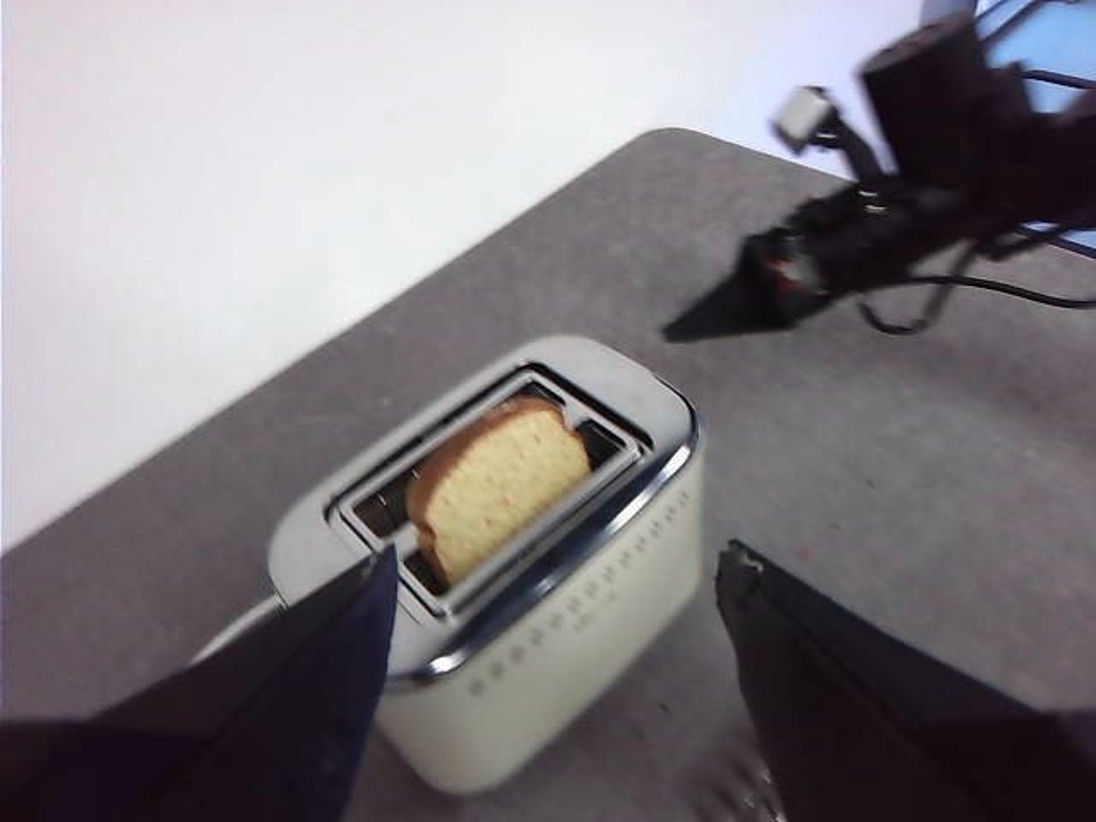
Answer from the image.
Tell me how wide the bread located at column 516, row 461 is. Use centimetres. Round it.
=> 6
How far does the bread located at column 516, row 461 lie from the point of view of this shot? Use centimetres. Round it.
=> 41
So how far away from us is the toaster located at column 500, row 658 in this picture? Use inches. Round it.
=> 16
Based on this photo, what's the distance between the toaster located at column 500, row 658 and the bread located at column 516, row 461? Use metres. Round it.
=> 0.10
